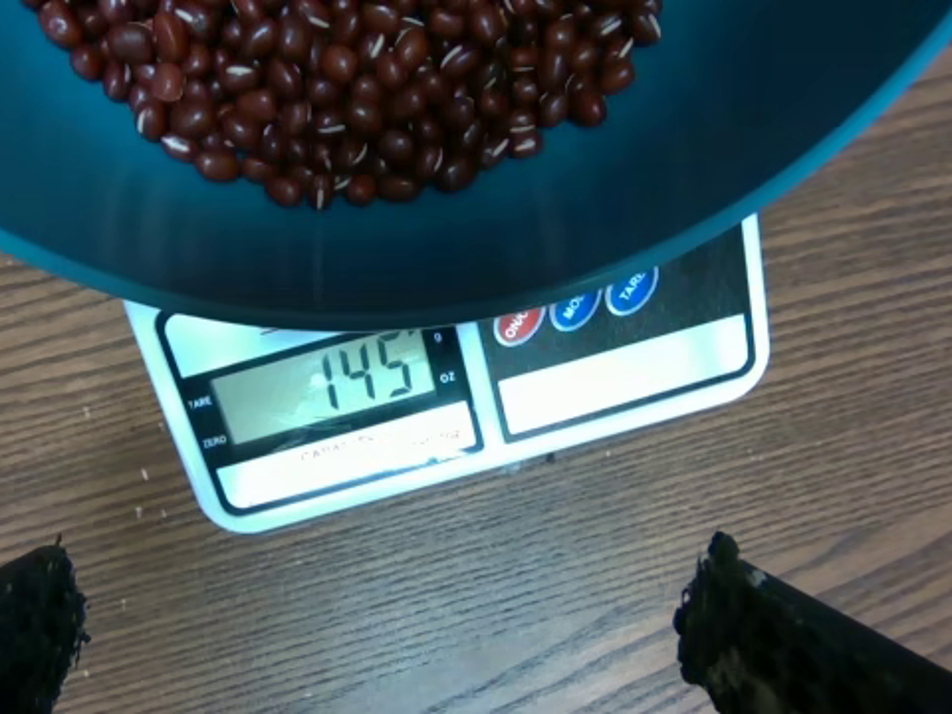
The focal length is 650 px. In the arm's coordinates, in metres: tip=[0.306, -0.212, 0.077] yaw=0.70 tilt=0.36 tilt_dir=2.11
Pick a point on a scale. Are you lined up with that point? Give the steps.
Scale: at (326, 419)
Going straight down, the gripper lands at: (377, 464)
Offset right in the image ≈ -0.012 m
Offset up in the image ≈ 0.012 m
Image right, in the arm's axes = (cos(yaw), sin(yaw)) = (cos(0.70), sin(0.70)) = (0.765, 0.644)
Image up, in the arm's axes = (-sin(yaw), cos(yaw)) = (-0.644, 0.765)
Move = offset right × image right + offset up × image up = -0.012 × (0.765, 0.644) + 0.012 × (-0.644, 0.765) = (-0.017, 0.001) m
New position = tip + move = (0.306, -0.212) + (-0.017, 0.001) = (0.289, -0.211) m
Distance to move = √((-0.017)² + 0.001²) = 0.017 m
Lined up (within 0.02 m)? 0.017 < 0.02, so yes
